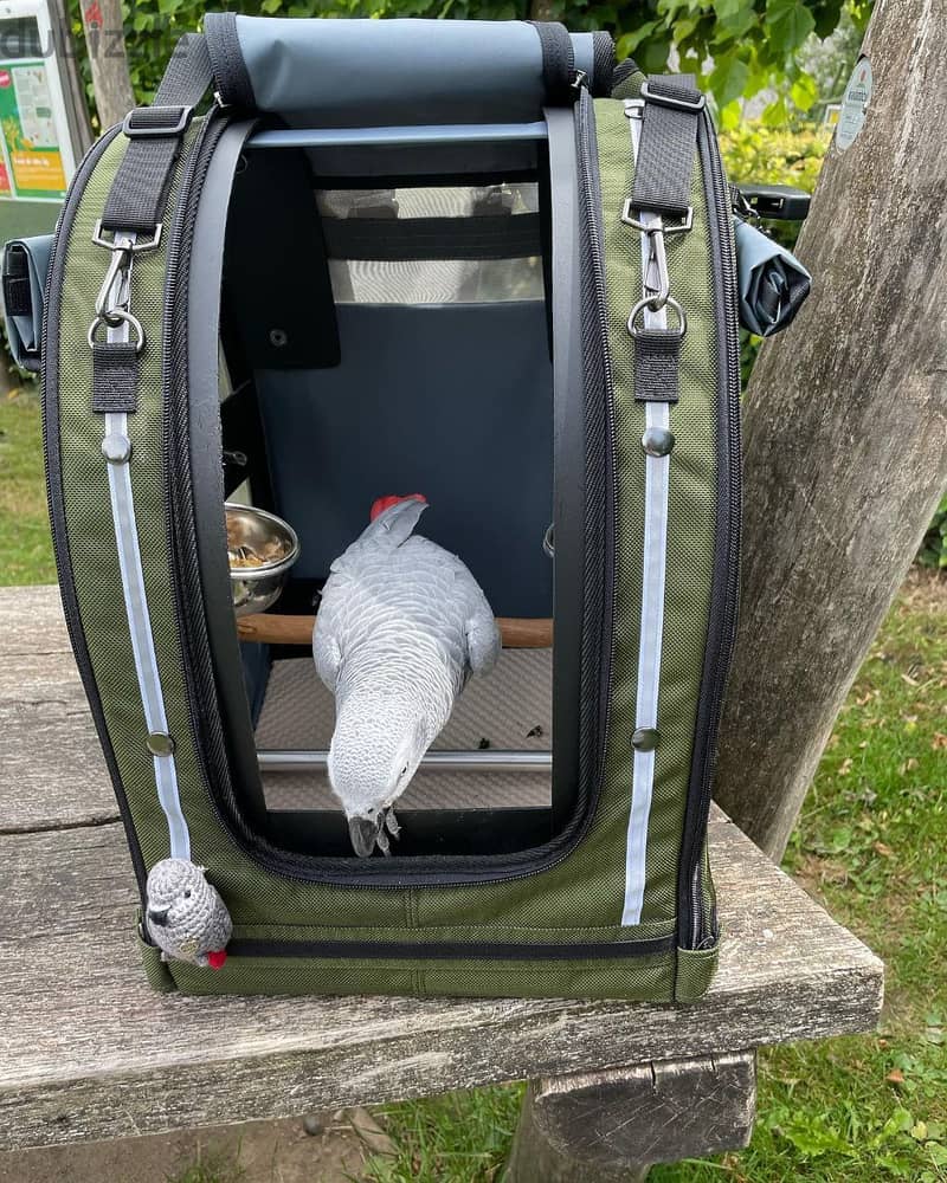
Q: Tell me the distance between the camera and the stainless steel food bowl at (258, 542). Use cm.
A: 88.1 cm
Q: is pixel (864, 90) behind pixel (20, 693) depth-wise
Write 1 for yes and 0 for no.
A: 0
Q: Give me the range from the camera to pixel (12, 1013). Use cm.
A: 63.0 cm
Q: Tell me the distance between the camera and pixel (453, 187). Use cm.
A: 82.3 cm
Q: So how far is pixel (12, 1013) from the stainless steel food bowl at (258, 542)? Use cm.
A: 35.2 cm
